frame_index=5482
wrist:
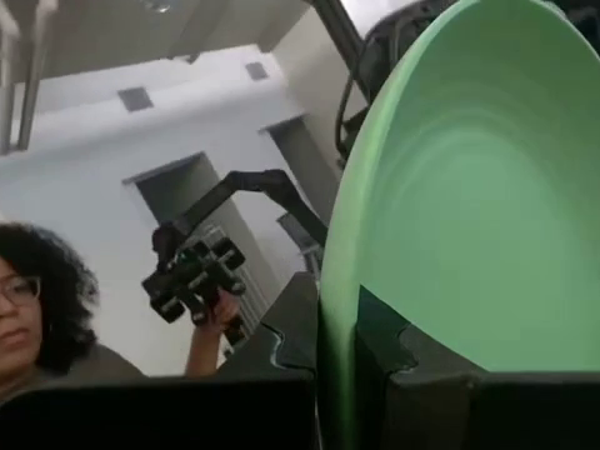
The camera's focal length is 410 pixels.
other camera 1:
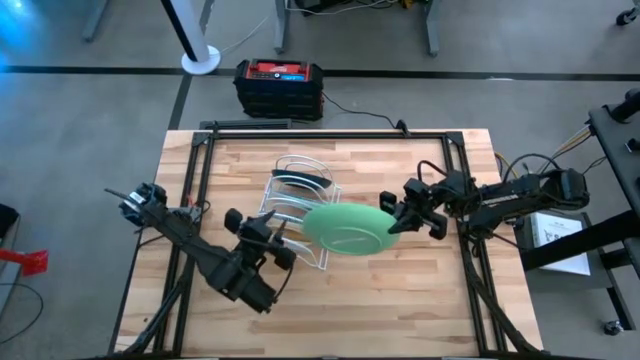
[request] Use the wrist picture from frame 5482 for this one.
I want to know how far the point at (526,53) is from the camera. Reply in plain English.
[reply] Approximately 0.5 feet.
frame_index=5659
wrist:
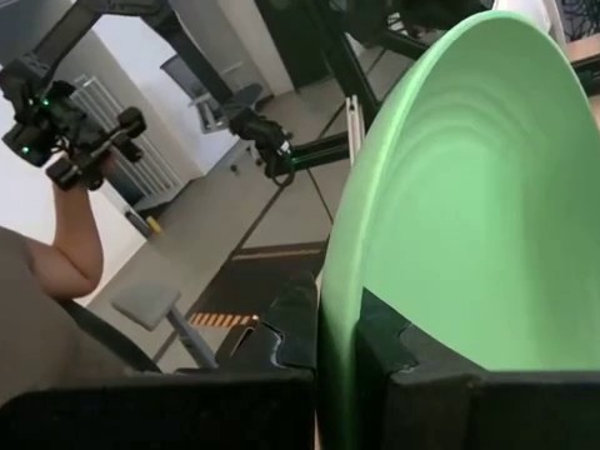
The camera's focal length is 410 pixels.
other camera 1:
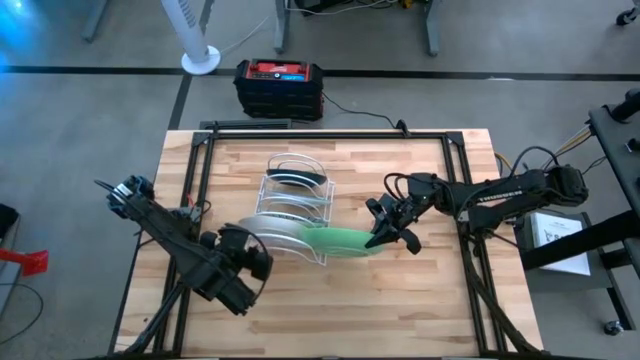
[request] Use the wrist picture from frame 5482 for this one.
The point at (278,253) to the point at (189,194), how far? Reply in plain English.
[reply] Approximately 3.3 feet.
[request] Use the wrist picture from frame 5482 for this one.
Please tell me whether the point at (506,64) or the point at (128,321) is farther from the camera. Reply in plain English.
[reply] The point at (128,321) is deeper.
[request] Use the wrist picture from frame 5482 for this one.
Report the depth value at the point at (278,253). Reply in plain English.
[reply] The camera is 12.6 feet from the point at (278,253).
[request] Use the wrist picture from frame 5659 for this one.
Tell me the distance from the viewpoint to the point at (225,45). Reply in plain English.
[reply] Roughly 13.6 feet.
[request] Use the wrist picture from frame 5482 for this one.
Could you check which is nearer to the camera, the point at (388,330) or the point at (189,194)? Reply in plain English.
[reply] That's the point at (388,330).
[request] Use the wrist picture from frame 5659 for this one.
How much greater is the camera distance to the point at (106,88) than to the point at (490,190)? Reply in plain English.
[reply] Looks like 10.7 feet.
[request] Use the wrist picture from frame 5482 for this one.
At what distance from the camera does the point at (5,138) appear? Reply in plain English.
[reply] Somewhere near 9.0 feet.
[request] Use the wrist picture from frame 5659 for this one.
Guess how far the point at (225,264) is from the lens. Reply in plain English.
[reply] About 8.0 feet.
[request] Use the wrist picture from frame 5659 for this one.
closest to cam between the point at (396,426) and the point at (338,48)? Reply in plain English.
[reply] The point at (396,426) sits closer.
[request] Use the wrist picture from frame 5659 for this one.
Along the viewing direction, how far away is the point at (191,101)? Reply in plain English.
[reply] The point at (191,101) sits about 11.4 feet away.
